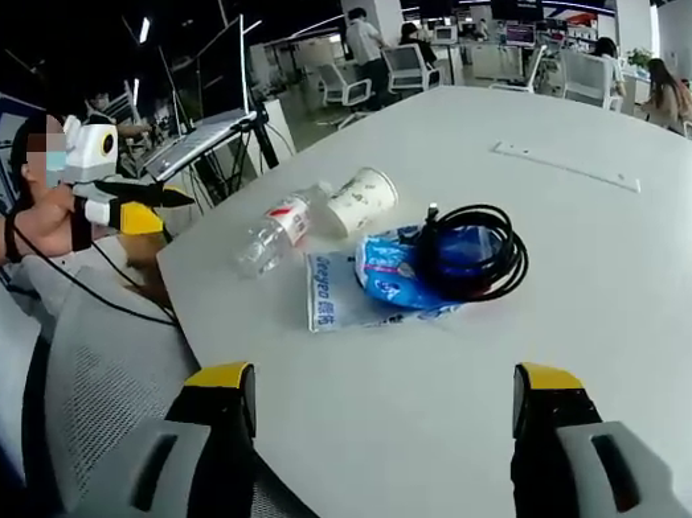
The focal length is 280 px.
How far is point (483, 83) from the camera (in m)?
4.066
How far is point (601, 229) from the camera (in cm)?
27.4
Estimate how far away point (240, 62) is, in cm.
44.4
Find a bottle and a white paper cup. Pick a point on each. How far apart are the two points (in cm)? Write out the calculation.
Bottle: at (286, 223), depth ≈ 33.7 cm
White paper cup: at (368, 194), depth ≈ 33.9 cm
Offset across the image ≈ 10.8 cm
Depth offset = 33.9 - 33.7 = 0.2 cm
Distance = √(offset across the image² + depth offset²) = √(10.8² + 0.2²) = 10.8 cm
